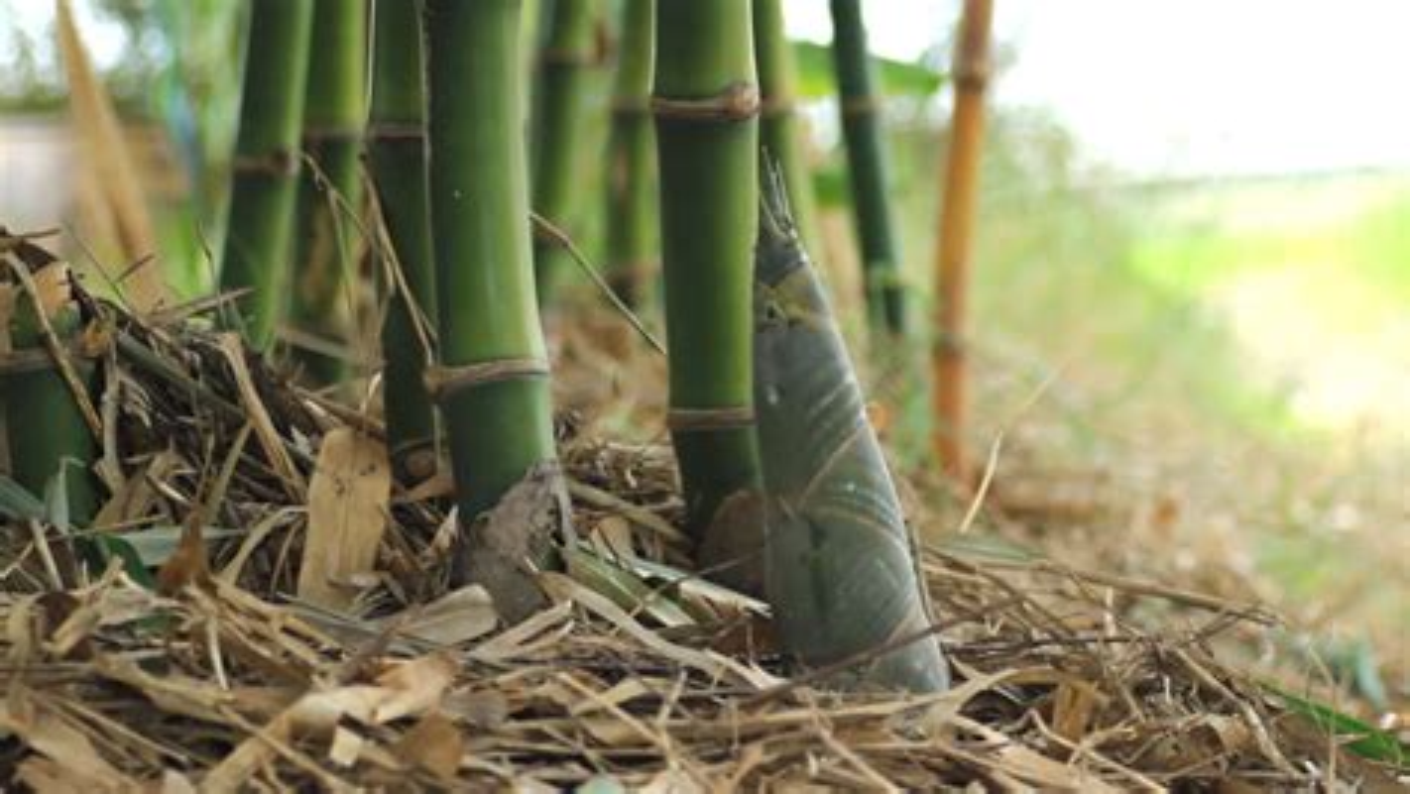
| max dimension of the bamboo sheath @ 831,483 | 0.27 m |
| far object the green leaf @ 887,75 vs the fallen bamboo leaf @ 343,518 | the green leaf |
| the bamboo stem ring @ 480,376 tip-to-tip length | 0.07 m |
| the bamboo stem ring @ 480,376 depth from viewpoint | 1.87 m |
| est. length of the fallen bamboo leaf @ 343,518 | 0.10 m |
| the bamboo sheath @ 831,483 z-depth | 1.86 m |
